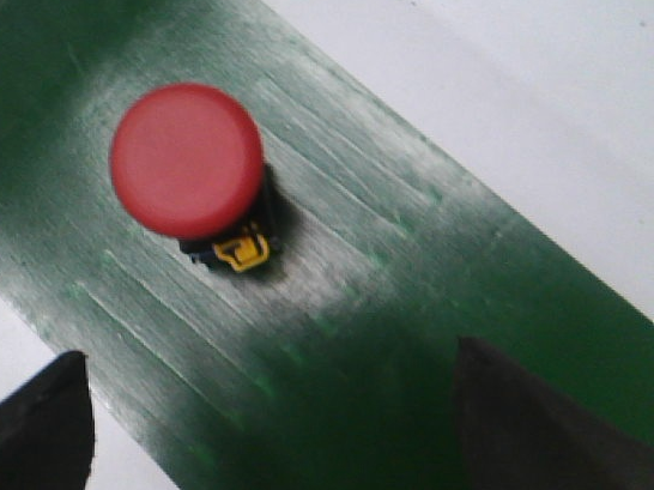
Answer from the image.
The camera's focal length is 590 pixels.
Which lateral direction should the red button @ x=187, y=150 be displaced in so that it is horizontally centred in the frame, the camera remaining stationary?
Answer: right
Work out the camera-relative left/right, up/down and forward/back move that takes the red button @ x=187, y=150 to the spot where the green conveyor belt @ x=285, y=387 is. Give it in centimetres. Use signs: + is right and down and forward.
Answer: +2.5, +7.2, +5.8
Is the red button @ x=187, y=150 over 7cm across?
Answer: No
